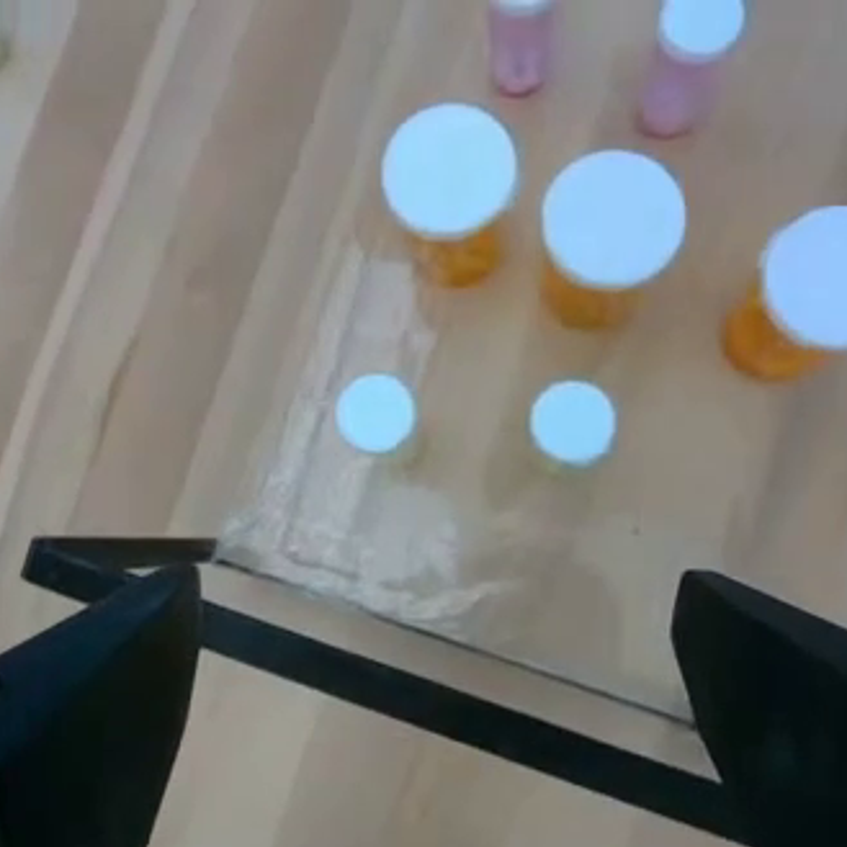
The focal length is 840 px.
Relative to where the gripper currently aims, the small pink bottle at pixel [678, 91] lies 4.1 inches right and 3.3 inches up.
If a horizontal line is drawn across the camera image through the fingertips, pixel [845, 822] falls below it.
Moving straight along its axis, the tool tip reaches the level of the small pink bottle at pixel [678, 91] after 9.4 inches.
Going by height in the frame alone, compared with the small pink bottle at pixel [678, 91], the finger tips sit lower.
